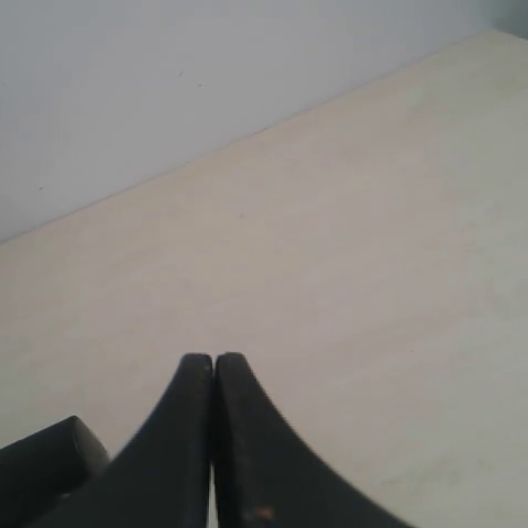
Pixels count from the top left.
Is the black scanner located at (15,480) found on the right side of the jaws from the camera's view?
no

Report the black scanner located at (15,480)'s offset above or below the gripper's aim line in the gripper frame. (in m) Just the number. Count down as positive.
0.153

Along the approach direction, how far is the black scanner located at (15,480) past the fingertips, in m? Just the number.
0.136

